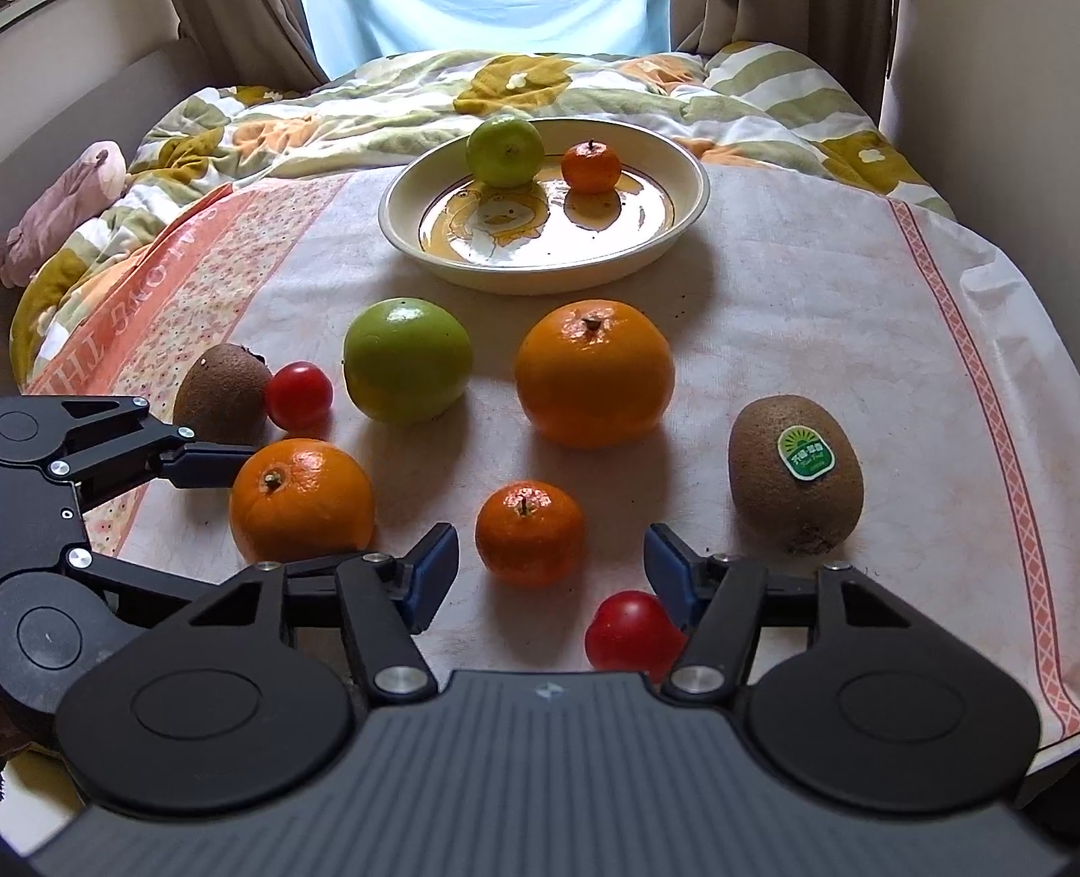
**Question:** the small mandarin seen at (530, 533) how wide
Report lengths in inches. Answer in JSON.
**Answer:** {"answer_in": 1.5}

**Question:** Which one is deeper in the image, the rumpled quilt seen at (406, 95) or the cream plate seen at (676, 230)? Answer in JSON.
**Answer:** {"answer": "rumpled quilt"}

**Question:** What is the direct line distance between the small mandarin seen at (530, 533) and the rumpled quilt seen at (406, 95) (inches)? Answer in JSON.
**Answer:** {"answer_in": 45.6}

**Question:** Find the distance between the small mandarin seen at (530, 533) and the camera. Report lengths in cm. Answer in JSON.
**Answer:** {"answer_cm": 15.8}

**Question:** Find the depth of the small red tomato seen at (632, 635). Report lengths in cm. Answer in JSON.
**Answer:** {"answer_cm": 14.2}

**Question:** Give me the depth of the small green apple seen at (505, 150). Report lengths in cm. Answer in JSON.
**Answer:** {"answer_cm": 29.8}

